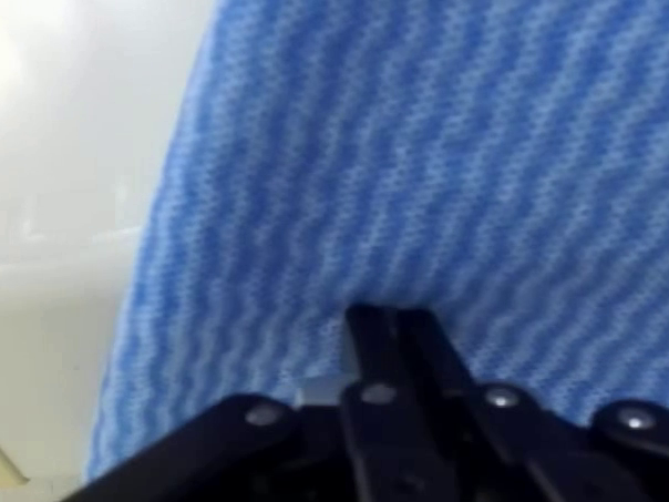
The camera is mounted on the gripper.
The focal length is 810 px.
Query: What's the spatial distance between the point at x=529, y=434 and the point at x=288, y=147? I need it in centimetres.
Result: That's roughly 6.6 centimetres.
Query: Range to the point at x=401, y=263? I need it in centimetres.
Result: 16.6 centimetres or so.
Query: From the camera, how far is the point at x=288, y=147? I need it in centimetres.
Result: 15.1 centimetres.
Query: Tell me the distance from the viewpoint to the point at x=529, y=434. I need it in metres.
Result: Its depth is about 0.120 metres.
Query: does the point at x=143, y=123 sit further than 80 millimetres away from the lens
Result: yes
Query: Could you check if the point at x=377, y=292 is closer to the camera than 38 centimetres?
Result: yes
